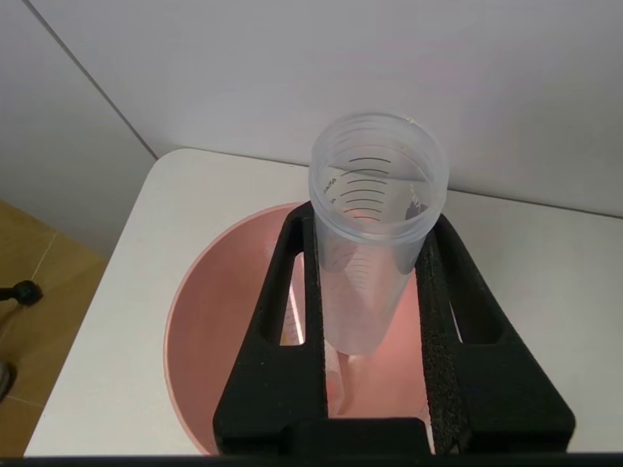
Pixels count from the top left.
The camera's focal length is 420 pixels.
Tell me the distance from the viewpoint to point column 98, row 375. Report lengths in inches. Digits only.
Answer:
11.9
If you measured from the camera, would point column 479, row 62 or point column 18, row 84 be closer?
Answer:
point column 479, row 62
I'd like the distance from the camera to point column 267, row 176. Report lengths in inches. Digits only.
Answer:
13.5
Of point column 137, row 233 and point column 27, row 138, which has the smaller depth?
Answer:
point column 137, row 233
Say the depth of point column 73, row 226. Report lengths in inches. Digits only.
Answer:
29.2
